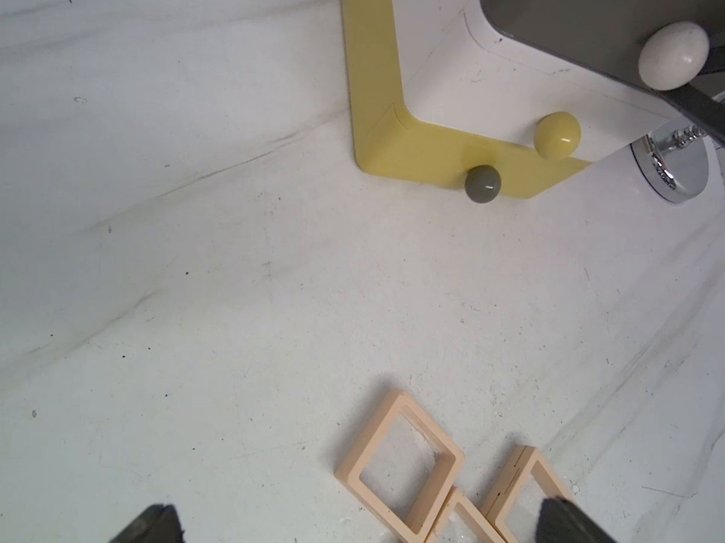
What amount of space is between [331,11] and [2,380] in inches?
13.35

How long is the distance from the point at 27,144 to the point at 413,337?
270mm

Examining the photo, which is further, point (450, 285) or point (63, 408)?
point (450, 285)

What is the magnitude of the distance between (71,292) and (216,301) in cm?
7.6

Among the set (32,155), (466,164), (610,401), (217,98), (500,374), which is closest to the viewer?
(32,155)

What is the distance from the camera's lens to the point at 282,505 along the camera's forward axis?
23.8 cm

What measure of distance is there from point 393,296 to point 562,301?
0.657ft

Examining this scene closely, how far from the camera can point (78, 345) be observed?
0.207 metres

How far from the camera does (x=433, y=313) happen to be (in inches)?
12.94

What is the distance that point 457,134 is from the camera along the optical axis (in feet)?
0.935

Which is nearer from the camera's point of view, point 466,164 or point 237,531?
point 237,531

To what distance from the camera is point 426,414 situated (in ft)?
0.946

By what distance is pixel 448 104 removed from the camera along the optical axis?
0.834ft

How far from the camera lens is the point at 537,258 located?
16.01 inches

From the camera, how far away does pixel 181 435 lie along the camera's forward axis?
0.724ft

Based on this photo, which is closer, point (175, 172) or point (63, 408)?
point (63, 408)

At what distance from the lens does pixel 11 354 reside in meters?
0.193

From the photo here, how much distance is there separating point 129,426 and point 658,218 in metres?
0.623

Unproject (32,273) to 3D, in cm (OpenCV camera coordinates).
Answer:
(-17.4, 0.1, 20.5)

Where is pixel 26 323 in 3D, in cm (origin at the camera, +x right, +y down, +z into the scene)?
(-17.3, 2.5, 19.9)

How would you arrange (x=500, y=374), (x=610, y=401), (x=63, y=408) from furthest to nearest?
(x=610, y=401) → (x=500, y=374) → (x=63, y=408)

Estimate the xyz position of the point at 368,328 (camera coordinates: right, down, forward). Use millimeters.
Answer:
(4, 40, 296)

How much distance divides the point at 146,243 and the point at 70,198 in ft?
0.147
